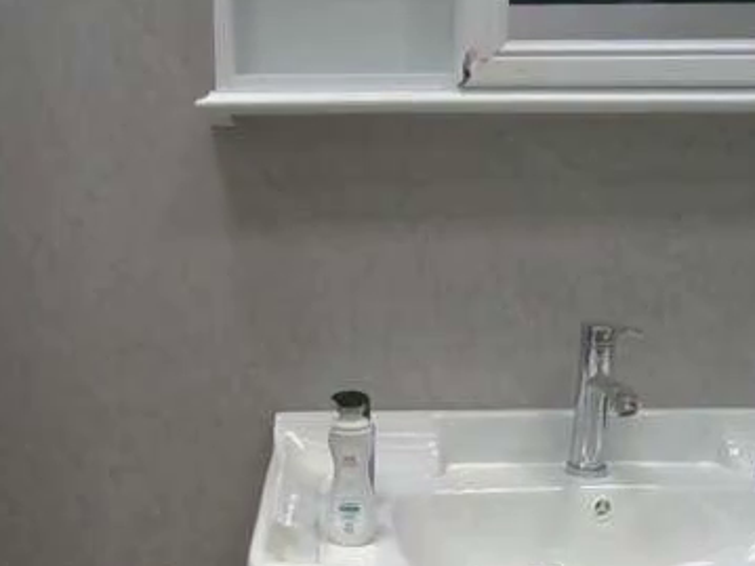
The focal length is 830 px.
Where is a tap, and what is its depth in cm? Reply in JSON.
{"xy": [602, 394], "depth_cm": 93.7}
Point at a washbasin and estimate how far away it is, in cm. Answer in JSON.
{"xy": [486, 510], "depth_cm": 91.4}
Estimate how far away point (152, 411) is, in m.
1.022
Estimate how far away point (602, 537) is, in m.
0.917
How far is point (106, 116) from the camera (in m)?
0.955
